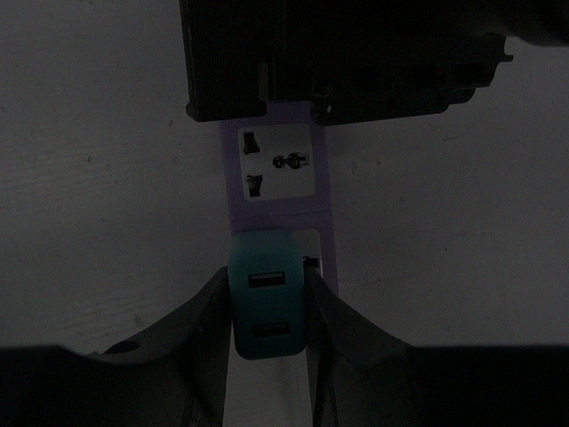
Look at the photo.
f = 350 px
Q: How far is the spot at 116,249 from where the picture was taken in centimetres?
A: The depth is 17.9 cm.
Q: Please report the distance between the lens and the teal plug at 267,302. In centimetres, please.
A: The depth is 12.2 cm.
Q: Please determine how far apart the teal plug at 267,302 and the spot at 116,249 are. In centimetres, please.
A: Somewhere around 10.1 cm.
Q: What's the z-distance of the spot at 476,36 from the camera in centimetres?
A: Close to 6.6 cm.
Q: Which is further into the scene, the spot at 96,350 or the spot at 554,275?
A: The spot at 554,275.
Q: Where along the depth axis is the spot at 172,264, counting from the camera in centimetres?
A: It's about 18.4 cm away.
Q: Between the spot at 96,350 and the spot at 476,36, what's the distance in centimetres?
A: It comes to 20.9 cm.
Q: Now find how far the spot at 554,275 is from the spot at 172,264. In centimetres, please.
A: Close to 24.2 cm.
